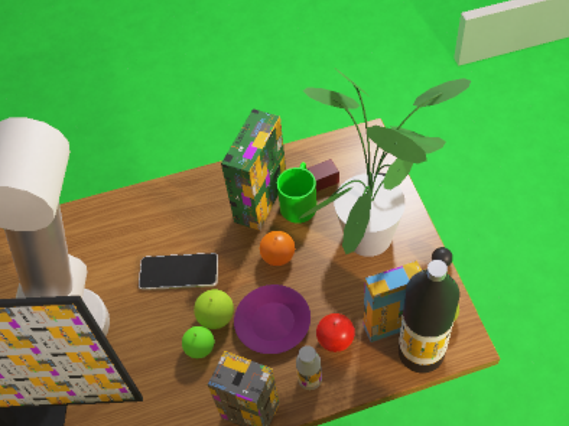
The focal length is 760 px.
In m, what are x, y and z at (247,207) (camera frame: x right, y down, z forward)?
(-0.072, -0.012, 1.531)

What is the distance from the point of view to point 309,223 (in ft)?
5.221

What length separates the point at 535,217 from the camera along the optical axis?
249.6 cm

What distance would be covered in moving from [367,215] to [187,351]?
0.435 metres

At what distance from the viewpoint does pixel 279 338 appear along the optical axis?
1443 millimetres

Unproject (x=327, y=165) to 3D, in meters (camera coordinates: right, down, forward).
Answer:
(0.093, -0.102, 1.623)

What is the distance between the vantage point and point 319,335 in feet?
4.561

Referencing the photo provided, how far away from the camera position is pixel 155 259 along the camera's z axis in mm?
1559

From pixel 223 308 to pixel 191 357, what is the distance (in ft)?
0.370

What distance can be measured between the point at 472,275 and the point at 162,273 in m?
1.205

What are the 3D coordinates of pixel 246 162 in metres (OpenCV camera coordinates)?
(-0.071, -0.095, 1.436)

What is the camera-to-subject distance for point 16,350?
107.3 centimetres

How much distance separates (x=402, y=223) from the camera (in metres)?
1.575

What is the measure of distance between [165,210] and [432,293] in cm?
68.3

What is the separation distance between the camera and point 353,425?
2.148 meters

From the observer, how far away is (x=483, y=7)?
2.747 metres
